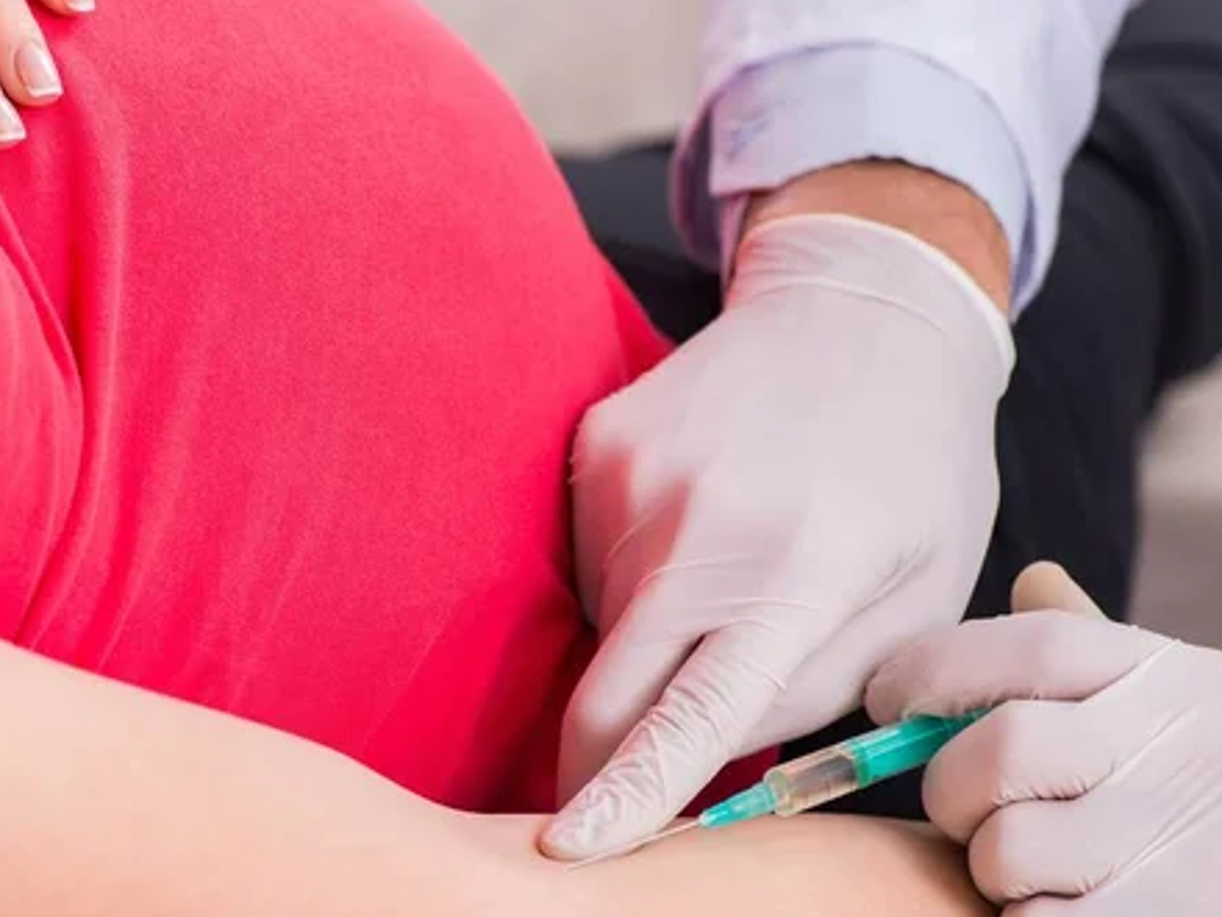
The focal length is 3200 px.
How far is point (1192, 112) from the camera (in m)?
1.151
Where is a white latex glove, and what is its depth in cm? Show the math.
Pixel: (776, 515)
Edges: (576, 854), (931, 248)
Size in pixels = sqrt((931 - 576)^2 + (854 - 248)^2) = 702 px
Actual size: about 17.8 cm
Depth = focal length * actual size / size in pixels = 3200 * 17.8 / 702 = 81.1 cm
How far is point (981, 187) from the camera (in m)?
0.951
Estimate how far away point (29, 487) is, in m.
0.664
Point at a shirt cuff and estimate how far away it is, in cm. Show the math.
Pixel: (851, 129)
Edges: (692, 131), (1020, 154)
Size in pixels = sqrt((1020 - 692)^2 + (154 - 131)^2) = 329 px
Actual size: about 9.9 cm
Depth = focal length * actual size / size in pixels = 3200 * 9.9 / 329 = 96.3 cm
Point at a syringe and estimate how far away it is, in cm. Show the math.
Pixel: (826, 773)
Edges: (576, 868), (981, 712)
Size in pixels = sqrt((981 - 576)^2 + (868 - 712)^2) = 434 px
Actual size: about 10.2 cm
Depth = focal length * actual size / size in pixels = 3200 * 10.2 / 434 = 75.2 cm
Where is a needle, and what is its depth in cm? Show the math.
Pixel: (637, 846)
Edges: (570, 868), (698, 821)
Size in pixels = sqrt((698 - 570)^2 + (868 - 821)^2) = 136 px
Actual size: about 3.0 cm
Depth = focal length * actual size / size in pixels = 3200 * 3.0 / 136 = 70.6 cm
